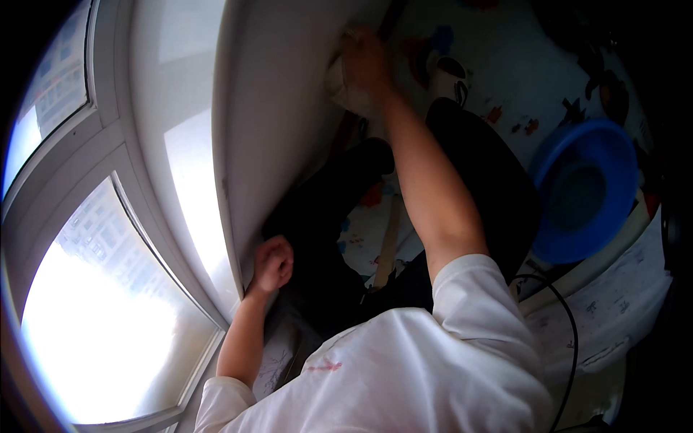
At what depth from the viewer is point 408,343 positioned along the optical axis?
0.605 feet

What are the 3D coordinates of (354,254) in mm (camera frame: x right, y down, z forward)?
(60, 176, 1120)

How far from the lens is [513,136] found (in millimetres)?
499

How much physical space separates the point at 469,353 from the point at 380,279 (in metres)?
0.452

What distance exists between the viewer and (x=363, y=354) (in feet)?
0.657

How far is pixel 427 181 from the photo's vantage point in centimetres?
24.5

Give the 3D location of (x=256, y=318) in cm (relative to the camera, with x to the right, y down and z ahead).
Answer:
(-15.2, 17.3, 34.1)

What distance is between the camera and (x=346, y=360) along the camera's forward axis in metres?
0.204

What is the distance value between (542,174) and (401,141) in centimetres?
46.9

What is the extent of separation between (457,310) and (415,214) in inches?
5.46

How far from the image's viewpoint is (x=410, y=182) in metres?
0.267

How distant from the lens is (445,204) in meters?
0.236

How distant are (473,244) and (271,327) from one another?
121.8 centimetres

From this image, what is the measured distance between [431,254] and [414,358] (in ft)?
0.428

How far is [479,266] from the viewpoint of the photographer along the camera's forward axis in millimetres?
187

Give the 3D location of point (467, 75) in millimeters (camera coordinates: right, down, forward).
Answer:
(353, -409, 451)

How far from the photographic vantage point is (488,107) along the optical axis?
1.582 feet
